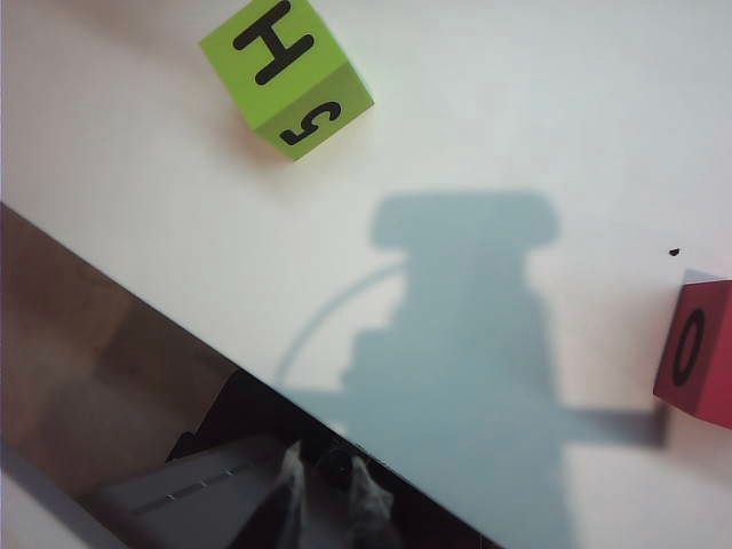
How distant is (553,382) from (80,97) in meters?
0.30

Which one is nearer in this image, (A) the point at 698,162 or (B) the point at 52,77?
(A) the point at 698,162

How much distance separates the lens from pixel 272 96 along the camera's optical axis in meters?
0.22

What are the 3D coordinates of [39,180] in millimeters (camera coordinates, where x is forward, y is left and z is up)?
(308, 196, 55)

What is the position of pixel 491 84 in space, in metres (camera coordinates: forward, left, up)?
(0.252, -0.057, 0.091)

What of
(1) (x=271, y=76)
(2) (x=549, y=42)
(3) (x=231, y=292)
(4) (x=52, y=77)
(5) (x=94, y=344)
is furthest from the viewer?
(5) (x=94, y=344)

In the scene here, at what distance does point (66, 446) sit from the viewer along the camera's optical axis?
117.6 cm

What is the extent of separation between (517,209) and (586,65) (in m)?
0.07

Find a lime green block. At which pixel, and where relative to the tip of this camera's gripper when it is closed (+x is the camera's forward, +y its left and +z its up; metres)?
(287, 74), offset (0.127, 0.027, 0.122)

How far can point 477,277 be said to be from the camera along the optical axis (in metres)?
0.25

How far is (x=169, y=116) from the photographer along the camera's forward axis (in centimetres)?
29.1

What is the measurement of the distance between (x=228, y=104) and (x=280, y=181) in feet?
0.17

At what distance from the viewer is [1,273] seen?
124.5cm

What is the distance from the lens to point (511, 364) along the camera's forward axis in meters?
0.24

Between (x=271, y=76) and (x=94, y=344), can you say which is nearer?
(x=271, y=76)

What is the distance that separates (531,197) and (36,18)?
31.3 cm

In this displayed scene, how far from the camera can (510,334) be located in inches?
9.56

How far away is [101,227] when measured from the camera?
0.972ft
